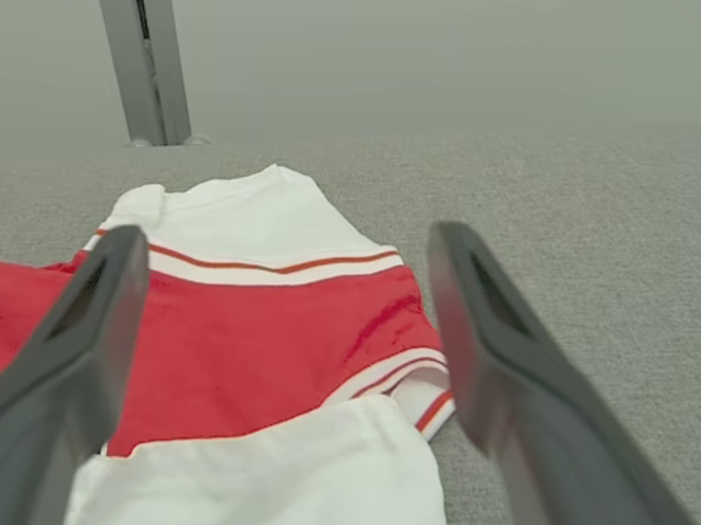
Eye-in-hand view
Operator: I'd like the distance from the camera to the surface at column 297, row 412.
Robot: 283 mm
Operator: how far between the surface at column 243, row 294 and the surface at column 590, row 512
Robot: 278 mm
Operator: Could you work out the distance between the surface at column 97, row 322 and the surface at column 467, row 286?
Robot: 48 mm
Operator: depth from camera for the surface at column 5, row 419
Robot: 72 mm
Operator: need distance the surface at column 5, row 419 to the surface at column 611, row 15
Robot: 790 mm
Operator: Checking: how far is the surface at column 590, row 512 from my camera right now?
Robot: 71 mm
